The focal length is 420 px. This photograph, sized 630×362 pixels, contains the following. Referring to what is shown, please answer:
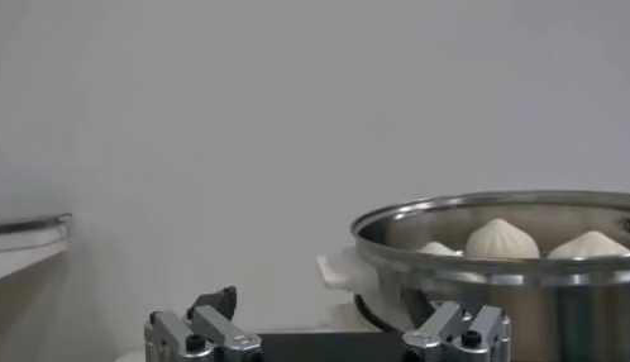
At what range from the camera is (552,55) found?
0.684 meters

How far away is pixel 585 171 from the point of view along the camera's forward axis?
0.700m

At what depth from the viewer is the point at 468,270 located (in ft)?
0.931

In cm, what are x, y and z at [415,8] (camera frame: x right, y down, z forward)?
(15.6, -26.9, 67.1)

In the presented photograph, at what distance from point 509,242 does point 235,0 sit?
52.5 cm

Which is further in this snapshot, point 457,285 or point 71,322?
point 71,322

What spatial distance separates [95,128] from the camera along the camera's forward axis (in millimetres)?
668

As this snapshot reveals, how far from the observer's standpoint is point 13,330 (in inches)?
27.15

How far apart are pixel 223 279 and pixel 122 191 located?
223 millimetres

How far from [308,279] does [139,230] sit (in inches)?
11.61

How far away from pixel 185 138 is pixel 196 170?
5.4 centimetres

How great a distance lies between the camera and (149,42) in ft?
2.167

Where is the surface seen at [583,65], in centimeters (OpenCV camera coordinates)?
(42.5, -18.2, 68.6)

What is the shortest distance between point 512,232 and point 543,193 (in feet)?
0.313

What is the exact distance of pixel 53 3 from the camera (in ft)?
2.134

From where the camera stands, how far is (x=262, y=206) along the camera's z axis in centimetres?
68.9

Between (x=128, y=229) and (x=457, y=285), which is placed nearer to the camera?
(x=457, y=285)

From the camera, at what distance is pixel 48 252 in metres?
0.609

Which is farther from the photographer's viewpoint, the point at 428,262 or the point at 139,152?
the point at 139,152

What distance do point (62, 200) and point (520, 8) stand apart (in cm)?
80.2

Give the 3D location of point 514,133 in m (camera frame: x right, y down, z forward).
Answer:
(0.321, -0.076, 0.692)
